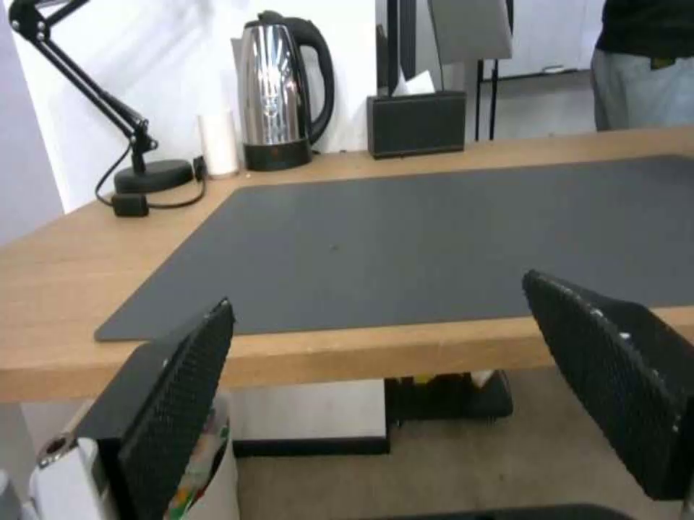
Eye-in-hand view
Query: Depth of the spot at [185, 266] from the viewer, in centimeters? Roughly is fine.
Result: about 37 cm
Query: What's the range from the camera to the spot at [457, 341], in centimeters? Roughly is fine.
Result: about 24 cm
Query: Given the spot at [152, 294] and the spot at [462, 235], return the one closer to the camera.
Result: the spot at [152, 294]
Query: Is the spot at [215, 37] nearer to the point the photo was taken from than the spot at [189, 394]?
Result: no
